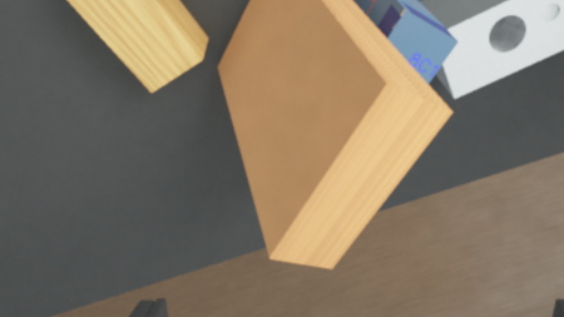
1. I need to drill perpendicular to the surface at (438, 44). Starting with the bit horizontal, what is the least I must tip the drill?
approximately 90 degrees
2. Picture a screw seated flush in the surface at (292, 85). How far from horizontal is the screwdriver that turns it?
approximately 12 degrees
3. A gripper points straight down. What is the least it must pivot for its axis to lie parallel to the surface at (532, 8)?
approximately 90 degrees
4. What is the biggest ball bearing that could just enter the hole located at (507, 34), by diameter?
approximately 1 inch
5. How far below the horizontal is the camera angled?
approximately 57 degrees
